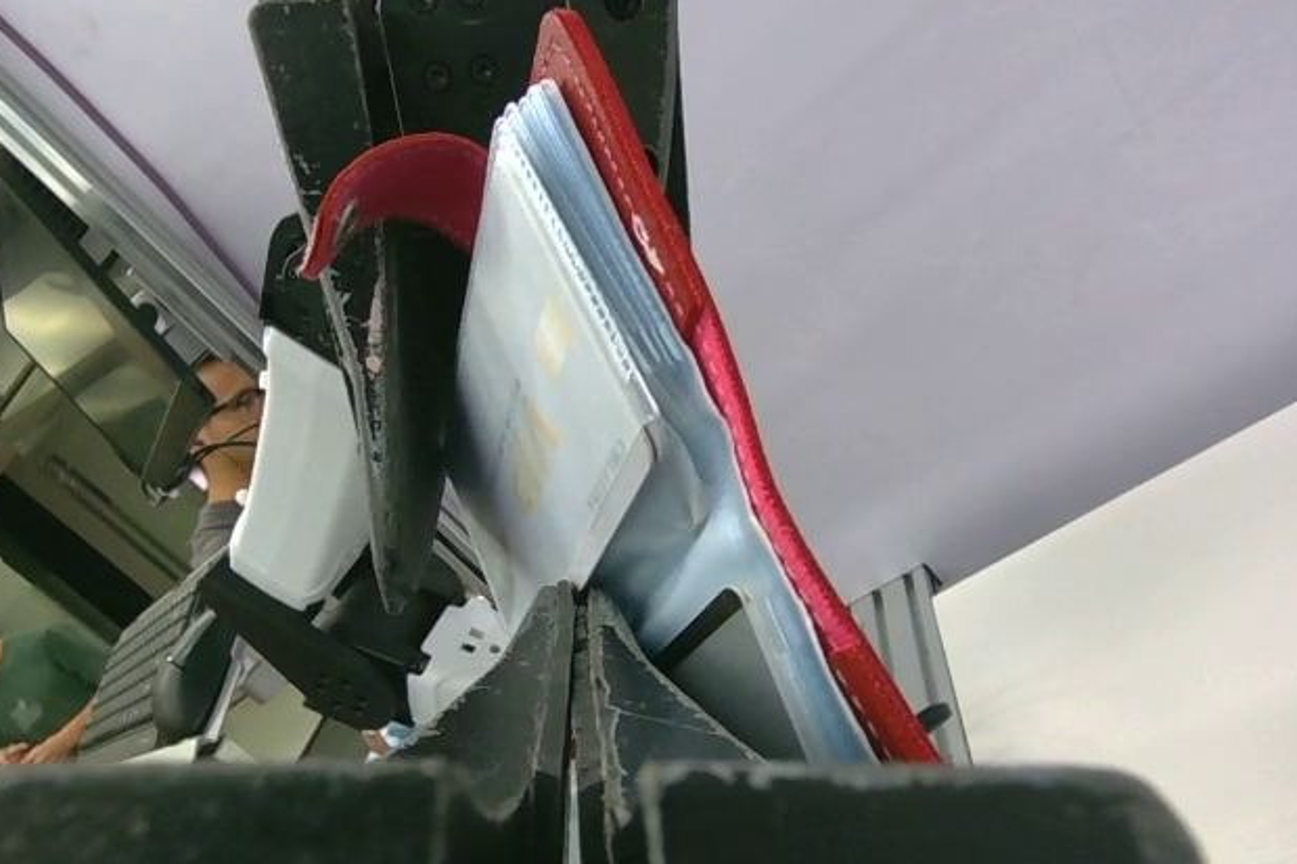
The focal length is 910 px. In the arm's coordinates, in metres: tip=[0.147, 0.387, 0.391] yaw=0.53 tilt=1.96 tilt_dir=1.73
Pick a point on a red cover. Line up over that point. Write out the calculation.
Red cover: at (381, 191)
Going straight down, the gripper lands: below the picture
Gap right in the picture ≈ 0.013 m
Gap up in the picture ≈ 0.047 m
Picture right, in the arm's axes = (cos(yaw), sin(yaw)) = (cos(0.53), sin(0.53)) = (0.863, 0.506)
Picture up, in the arm's axes = (-sin(yaw), cos(yaw)) = (-0.506, 0.863)
Move = gap right · picture right + gap up · picture up = 0.013 · (0.863, 0.506) + 0.047 · (-0.506, 0.863) = (-0.013, 0.047) m
Target = tip + move = (0.147, 0.387) + (-0.013, 0.047) = (0.134, 0.434) m
Distance to move = √((-0.013)² + 0.047²) = 0.049 m
Lined up before moving (within 0.02 m)? 0.049 ≥ 0.02, so no
